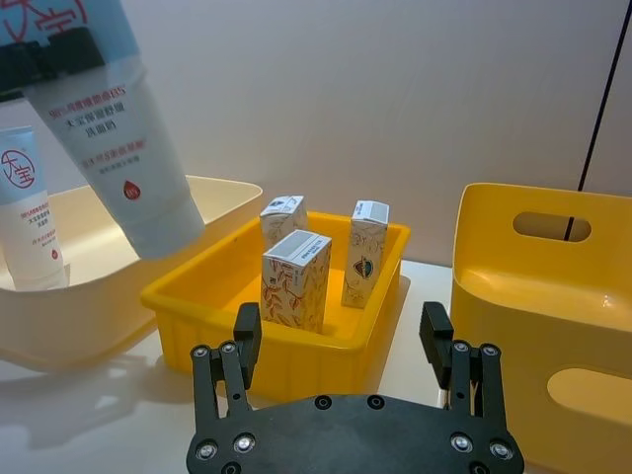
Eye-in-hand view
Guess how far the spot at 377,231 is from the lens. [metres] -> 0.368
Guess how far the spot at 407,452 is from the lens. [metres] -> 0.103
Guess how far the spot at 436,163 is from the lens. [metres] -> 0.474
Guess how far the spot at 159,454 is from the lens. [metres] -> 0.252
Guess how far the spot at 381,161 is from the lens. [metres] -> 0.497
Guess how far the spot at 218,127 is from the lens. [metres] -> 0.566
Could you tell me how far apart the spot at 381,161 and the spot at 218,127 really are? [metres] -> 0.245
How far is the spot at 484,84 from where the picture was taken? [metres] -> 0.426
